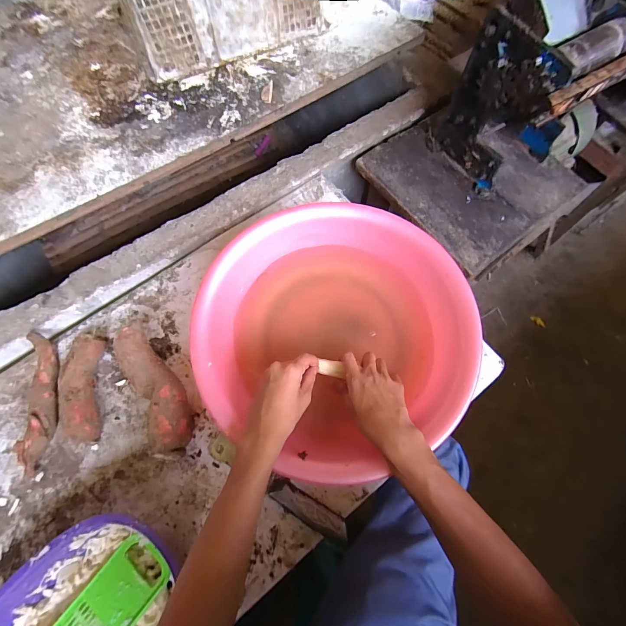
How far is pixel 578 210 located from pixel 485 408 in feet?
2.405

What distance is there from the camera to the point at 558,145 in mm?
794

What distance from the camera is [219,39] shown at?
2.433ft

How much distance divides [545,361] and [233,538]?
126.5cm

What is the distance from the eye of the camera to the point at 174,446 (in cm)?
45.5

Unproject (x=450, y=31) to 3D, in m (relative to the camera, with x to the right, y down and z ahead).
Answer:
(0.475, -0.966, 1.067)

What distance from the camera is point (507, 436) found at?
3.300ft

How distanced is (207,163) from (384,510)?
4.837ft

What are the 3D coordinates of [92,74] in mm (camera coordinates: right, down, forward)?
(-529, -573, 770)

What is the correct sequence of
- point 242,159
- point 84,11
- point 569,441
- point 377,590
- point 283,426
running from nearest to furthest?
1. point 283,426
2. point 377,590
3. point 84,11
4. point 569,441
5. point 242,159

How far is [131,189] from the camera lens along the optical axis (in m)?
0.656

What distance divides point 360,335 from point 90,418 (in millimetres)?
445

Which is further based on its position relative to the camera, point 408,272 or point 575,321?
point 575,321

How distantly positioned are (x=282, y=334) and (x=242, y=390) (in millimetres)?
128

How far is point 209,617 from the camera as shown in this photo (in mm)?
271

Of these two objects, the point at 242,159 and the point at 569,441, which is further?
the point at 242,159

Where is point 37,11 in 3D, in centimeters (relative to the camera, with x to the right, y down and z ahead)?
(-73.8, -80.8, 86.8)

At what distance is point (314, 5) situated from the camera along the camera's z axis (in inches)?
30.51

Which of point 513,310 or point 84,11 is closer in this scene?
point 84,11

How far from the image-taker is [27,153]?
2.223 feet

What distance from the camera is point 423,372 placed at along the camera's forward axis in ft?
1.569

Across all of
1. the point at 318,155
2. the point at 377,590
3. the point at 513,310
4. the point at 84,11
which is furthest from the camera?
the point at 513,310

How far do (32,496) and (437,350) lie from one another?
66.2 centimetres
